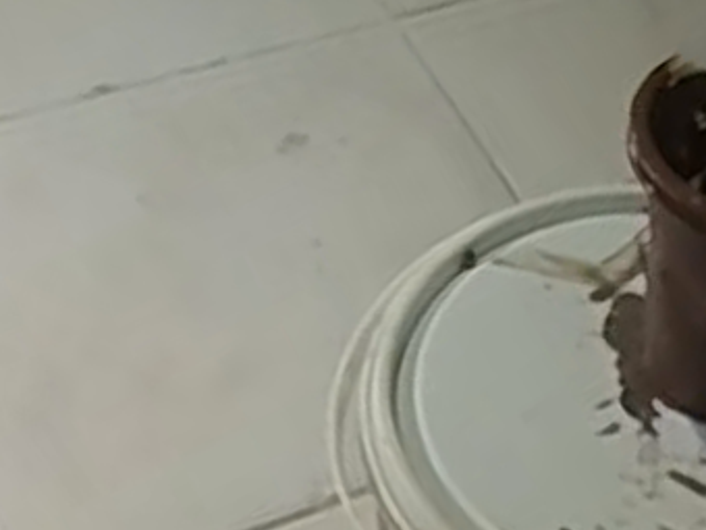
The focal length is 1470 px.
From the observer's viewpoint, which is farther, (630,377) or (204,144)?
(204,144)

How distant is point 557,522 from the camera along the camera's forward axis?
16.62 inches

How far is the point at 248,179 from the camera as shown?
0.806m

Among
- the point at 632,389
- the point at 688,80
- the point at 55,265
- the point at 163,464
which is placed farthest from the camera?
the point at 55,265

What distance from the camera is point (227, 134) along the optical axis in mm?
832

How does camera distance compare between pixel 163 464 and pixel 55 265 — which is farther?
pixel 55 265

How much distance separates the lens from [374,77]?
85.1cm

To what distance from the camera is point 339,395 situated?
0.485 metres

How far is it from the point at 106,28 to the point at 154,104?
0.079 metres

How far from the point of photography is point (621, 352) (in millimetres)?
466

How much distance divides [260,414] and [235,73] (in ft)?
0.834

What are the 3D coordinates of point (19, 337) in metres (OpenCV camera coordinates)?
(-0.163, 0.035, 0.735)

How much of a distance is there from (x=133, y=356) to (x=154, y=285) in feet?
0.169

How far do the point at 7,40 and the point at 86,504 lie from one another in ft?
1.189

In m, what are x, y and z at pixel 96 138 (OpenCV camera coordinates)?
(-0.144, -0.071, 0.839)

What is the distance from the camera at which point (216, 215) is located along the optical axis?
30.84 inches

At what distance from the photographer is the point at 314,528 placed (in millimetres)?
645

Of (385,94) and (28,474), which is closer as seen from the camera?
(28,474)

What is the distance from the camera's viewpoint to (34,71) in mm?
890

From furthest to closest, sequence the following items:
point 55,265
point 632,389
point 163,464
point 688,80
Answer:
1. point 55,265
2. point 163,464
3. point 632,389
4. point 688,80

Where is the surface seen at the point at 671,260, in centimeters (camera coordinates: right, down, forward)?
(8.7, -0.1, 39.7)

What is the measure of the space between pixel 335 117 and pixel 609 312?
0.380 metres

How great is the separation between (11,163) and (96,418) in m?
0.204
